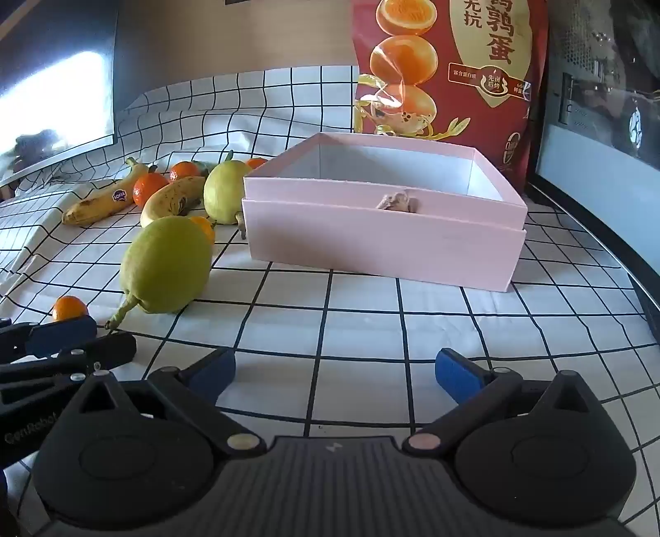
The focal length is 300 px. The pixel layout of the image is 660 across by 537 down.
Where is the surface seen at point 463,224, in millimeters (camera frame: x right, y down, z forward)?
(80, -33, 181)

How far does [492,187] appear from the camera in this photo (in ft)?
0.81

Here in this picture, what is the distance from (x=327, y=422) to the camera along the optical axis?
0.419ft

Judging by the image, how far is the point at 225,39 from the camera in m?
0.37

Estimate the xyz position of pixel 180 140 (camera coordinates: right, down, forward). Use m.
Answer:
(-0.254, -0.224, 0.423)

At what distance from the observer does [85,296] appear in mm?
195

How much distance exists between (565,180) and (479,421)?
38.6 cm

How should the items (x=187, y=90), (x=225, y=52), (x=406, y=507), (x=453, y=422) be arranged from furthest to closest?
(x=187, y=90) > (x=225, y=52) > (x=453, y=422) > (x=406, y=507)

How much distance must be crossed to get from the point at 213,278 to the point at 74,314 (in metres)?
0.11

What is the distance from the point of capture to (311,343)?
0.17m

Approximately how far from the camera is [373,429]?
0.12 m

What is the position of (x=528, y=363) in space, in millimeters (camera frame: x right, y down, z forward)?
(112, 50, 148)

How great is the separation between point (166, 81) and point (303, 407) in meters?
0.58

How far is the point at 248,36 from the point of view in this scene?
1.218 ft

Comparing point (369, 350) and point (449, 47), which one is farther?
point (449, 47)

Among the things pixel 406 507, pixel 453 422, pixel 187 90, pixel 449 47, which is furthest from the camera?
pixel 187 90

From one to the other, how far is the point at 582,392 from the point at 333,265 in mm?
180

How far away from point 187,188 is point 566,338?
391 mm

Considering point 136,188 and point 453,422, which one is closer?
point 453,422

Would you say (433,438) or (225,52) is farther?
(225,52)

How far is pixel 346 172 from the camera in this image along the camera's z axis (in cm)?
35.6

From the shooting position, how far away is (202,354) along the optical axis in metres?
0.16

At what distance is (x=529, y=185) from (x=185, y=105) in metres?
0.59
